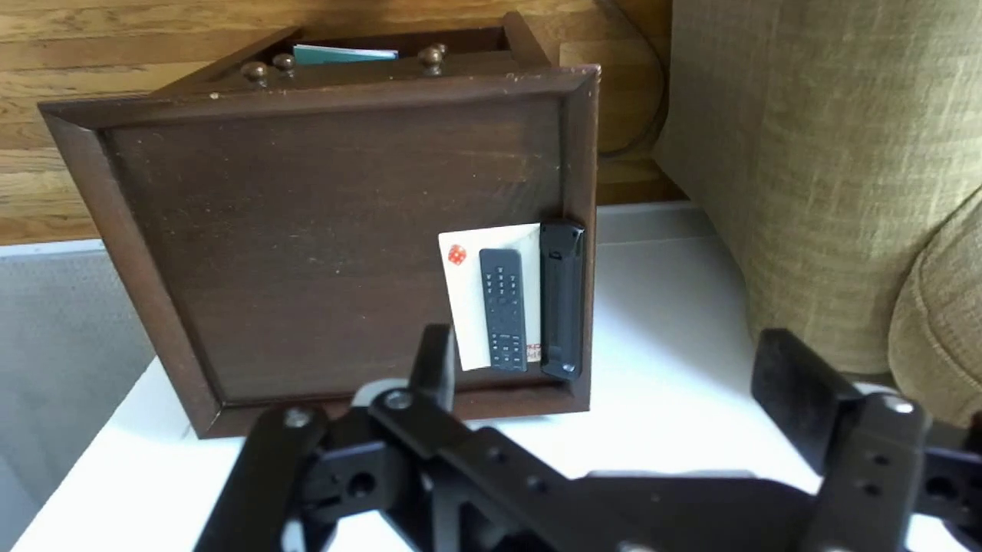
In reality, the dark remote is 4.3 centimeters wide.
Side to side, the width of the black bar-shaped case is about 4.6 centimeters.
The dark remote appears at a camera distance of 62.6 centimeters.
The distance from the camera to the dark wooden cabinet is 62.2 centimeters.
